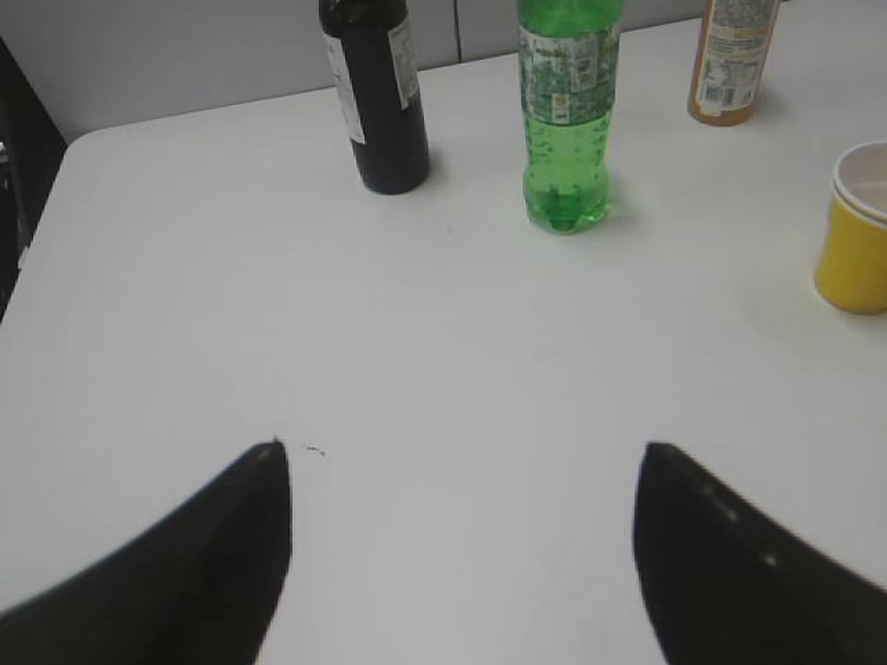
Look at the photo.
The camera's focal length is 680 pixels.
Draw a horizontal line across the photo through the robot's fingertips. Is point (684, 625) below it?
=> yes
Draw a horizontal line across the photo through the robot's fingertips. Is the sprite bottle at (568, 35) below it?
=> no
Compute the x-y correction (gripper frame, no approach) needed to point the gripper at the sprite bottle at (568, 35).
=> right by 6.3cm and up by 8.4cm
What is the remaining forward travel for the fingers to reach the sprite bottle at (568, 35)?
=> around 30.7cm
